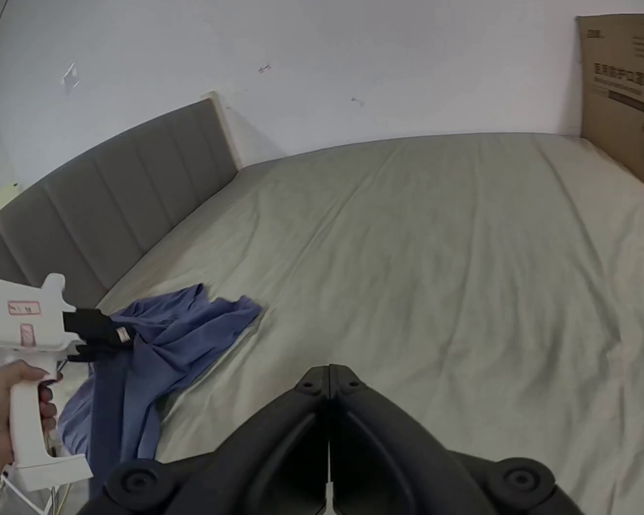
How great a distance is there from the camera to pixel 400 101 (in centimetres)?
88.9

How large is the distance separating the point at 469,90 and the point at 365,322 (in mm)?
949

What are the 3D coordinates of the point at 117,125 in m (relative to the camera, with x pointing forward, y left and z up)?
(1.214, 1.215, 0.780)

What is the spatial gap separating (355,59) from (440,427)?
1.079 meters

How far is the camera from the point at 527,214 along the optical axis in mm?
417

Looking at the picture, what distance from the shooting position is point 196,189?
0.927 m

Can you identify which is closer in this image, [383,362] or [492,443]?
[492,443]

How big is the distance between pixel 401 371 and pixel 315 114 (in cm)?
101.7

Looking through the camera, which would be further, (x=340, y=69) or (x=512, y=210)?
(x=340, y=69)

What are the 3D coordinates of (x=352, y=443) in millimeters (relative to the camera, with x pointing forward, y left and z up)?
(73, -9, -58)

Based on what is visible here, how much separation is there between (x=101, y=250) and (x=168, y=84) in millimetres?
941

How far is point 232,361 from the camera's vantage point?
0.339 metres

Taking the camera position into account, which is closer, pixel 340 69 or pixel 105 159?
pixel 105 159

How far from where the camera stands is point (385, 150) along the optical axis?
0.865m

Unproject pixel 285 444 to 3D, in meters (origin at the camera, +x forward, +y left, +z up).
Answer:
(0.064, 0.010, -0.051)

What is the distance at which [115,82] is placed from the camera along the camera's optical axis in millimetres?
1045

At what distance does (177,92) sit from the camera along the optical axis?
1.049 meters

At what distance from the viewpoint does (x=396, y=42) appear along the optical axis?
75.4cm

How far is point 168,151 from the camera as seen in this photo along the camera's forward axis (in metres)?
0.799

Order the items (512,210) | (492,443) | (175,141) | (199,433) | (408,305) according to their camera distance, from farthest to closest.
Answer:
1. (175,141)
2. (512,210)
3. (408,305)
4. (199,433)
5. (492,443)

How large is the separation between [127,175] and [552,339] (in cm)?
99.8

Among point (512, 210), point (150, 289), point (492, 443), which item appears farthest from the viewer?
point (150, 289)

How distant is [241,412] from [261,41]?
118.5cm
